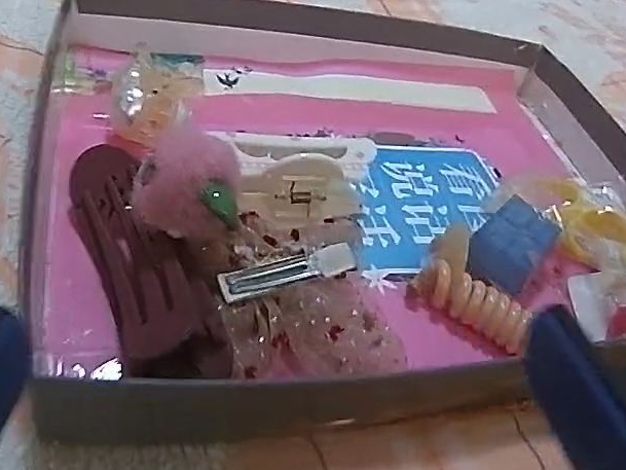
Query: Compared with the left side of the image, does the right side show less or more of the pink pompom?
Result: Less.
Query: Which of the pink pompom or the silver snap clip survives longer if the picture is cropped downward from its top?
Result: The silver snap clip.
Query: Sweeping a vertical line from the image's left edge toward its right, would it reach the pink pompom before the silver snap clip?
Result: Yes.
